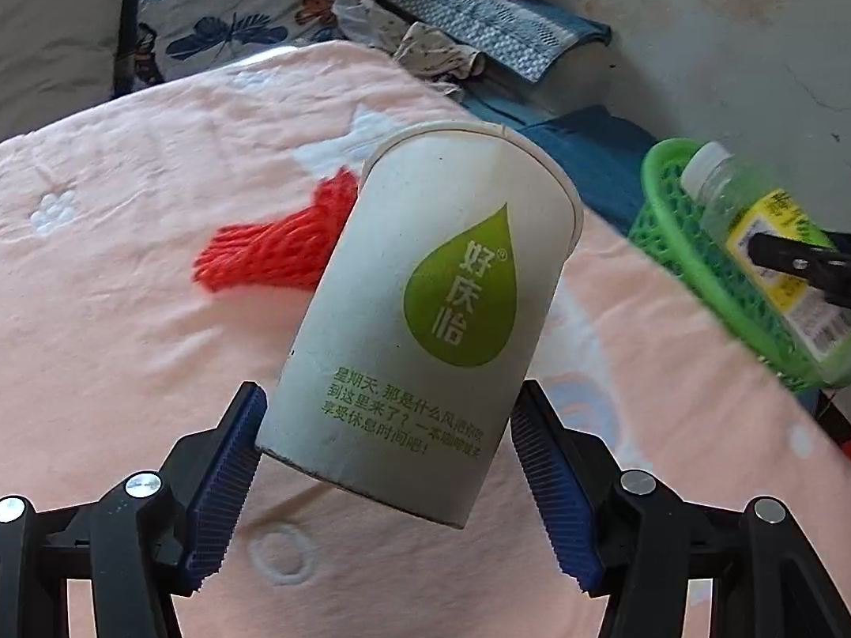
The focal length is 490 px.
Report the depth value at the green basket at (x=665, y=230). (in inches)
The image puts the green basket at (x=665, y=230) at a depth of 11.4 in.
What's the minimum gripper opening that fits around the white paper cup at (x=407, y=365) in inches?
The physical width of the white paper cup at (x=407, y=365) comes out to 1.8 in.
Please tell me the depth of the white paper cup at (x=407, y=365) as seen from the camera. (in inches)
The estimated depth of the white paper cup at (x=407, y=365) from the camera is 3.4 in.
